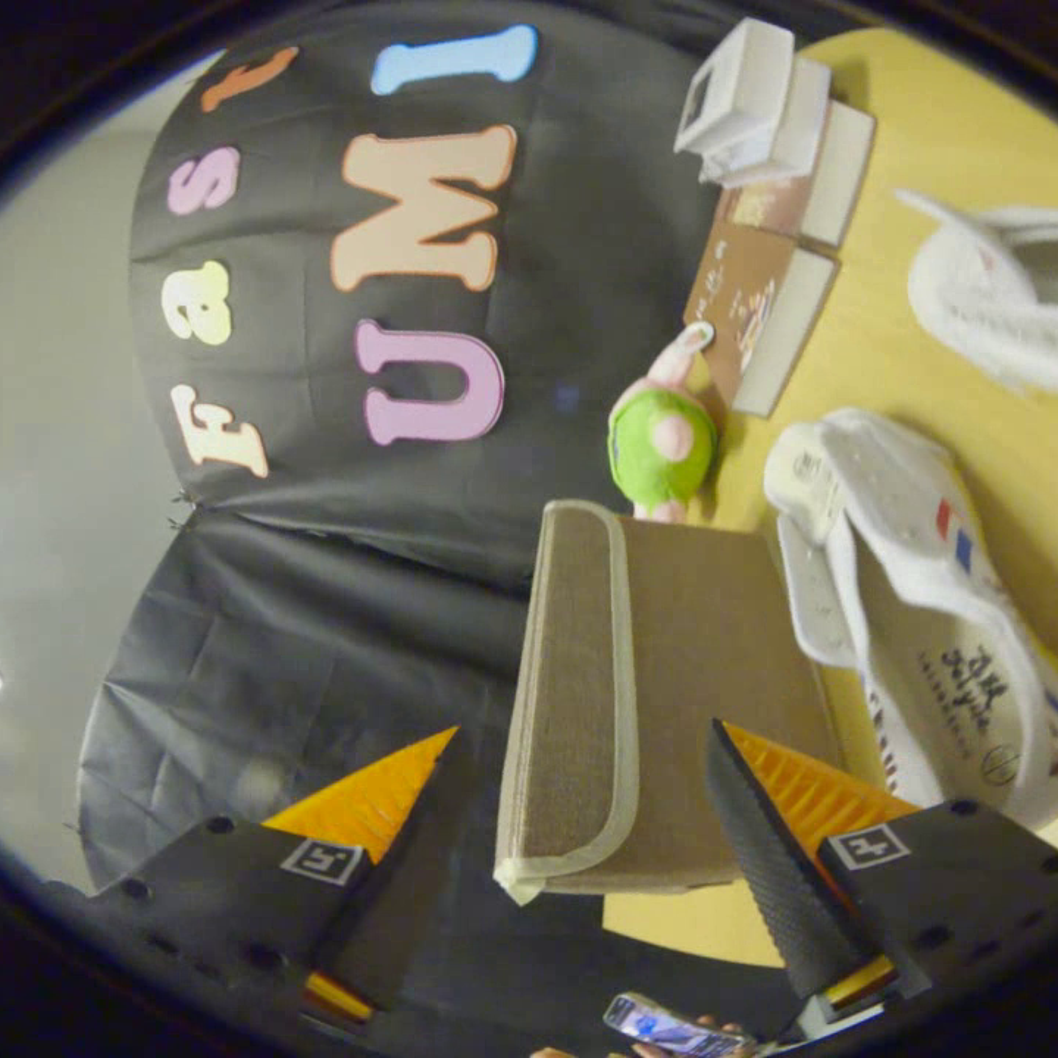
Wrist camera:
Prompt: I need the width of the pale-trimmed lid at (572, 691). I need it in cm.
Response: 5.3

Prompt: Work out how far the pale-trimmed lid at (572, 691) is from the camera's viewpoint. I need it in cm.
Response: 20.5

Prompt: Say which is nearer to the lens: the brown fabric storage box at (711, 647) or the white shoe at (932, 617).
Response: white shoe

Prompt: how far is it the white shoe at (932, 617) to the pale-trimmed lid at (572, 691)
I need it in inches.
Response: 6.1

